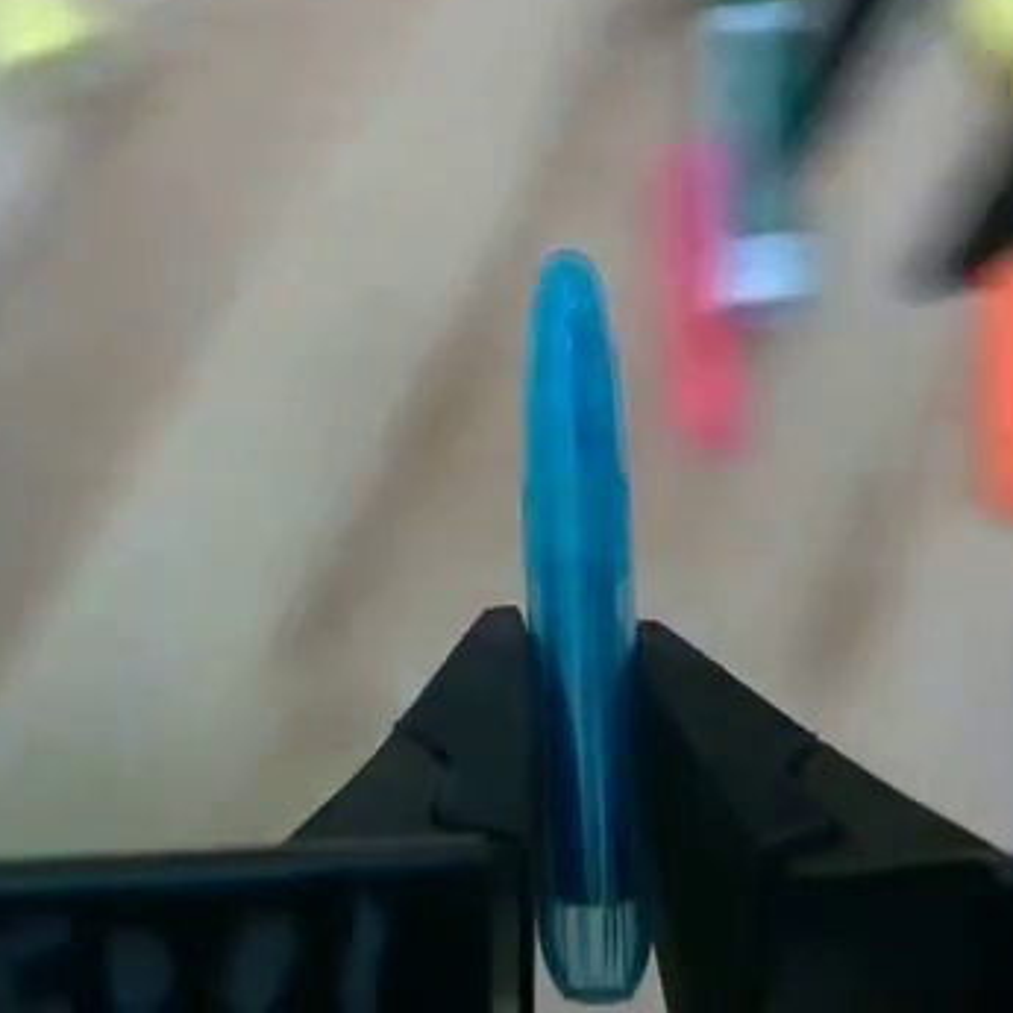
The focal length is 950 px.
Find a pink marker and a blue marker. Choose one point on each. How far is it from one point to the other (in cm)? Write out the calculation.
Pink marker: pixel (706, 380), depth ≈ 24.1 cm
Blue marker: pixel (582, 612), depth ≈ 9.8 cm
Gap across the image ≈ 6.0 cm
Depth gap = 24.1 − 9.8 = 14.3 cm
Straight-line distance = √(gap across the image² + depth gap²) = √(6.0² + 14.3²) = 15.5 cm
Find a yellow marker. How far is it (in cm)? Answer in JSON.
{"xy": [19, 16], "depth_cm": 20.8}
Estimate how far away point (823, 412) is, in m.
0.246
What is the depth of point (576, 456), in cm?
11.0
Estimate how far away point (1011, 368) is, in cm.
26.4
